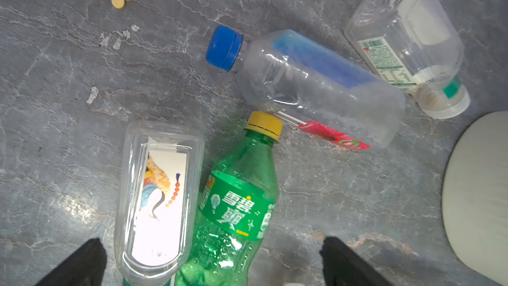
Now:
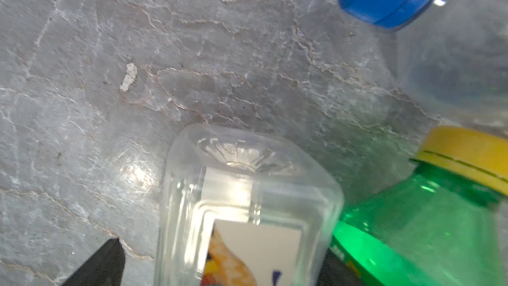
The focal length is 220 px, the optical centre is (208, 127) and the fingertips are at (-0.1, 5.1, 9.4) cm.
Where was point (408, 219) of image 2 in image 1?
[242, 156]
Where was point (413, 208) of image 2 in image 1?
[244, 151]
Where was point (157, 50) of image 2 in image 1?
[111, 79]
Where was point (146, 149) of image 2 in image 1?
[105, 140]
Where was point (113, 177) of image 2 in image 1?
[81, 161]
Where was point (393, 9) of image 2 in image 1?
[223, 62]
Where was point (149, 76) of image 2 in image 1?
[106, 94]
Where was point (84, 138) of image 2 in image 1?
[60, 136]
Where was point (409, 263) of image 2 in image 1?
[242, 174]
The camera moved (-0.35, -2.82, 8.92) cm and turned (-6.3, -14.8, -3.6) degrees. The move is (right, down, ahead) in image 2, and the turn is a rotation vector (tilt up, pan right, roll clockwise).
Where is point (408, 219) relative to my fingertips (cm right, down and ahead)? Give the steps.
Same point in image 1: (242, 156)
Lens distortion: small
Corrected for the turn = (242, 156) rotated by (6.3, 14.8, 3.6) degrees = (302, 137)
Disparity in x = 302 - 408 = -106 px
Pixels from centre = 302 - 208 = 94 px
Depth = (focal length * move right - pixels from centre * move ahead) / disparity = (220 * (-0.35) - 94 * 8.92) / (-106) = (-77 - 838.48) / (-106) = -915.48 / (-106) = 8.6 cm
Right of the camera: about 7.9 cm
Down from the camera: about 3.4 cm
From the fingertips = (right, down, depth) - fingertips = (7.9, 3.4, 8.6) - (-0.1, 5.1, 9.4) = (8.0, -1.7, -0.8) cm
Would closing now pinch that exact spot? no
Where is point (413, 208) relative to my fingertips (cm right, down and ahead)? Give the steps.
Same point in image 1: (244, 151)
Lens distortion: small
Corrected for the turn = (244, 151) rotated by (6.3, 14.8, 3.6) degrees = (305, 132)
Disparity in x = 305 - 413 = -108 px
Pixels from centre = 305 - 208 = 97 px
Depth = (focal length * move right - pixels from centre * move ahead) / disparity = (220 * (-0.35) - 97 * 8.92) / (-108) = (-77 - 865.24) / (-108) = -942.24 / (-108) = 8.7 cm
Right of the camera: about 8.2 cm
Down from the camera: about 3.0 cm
From the fingertips = (right, down, depth) - fingertips = (8.2, 3.0, 8.7) - (-0.1, 5.1, 9.4) = (8.3, -2.1, -0.7) cm
Would closing now pinch that exact spot? no
